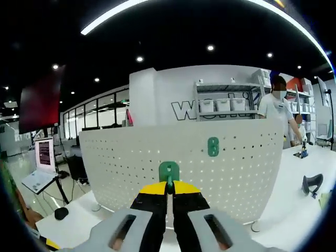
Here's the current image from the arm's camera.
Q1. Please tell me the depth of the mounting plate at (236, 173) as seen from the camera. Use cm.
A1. Depth: 22.3cm.

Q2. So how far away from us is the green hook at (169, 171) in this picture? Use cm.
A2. The camera is 12.3cm from the green hook at (169, 171).

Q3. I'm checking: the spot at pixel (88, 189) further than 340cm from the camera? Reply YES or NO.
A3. NO.

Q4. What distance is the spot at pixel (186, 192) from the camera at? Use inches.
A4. Close to 3.2in.

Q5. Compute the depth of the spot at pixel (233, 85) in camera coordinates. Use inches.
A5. Its depth is about 72.8in.

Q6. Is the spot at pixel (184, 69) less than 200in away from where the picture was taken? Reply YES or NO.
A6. YES.

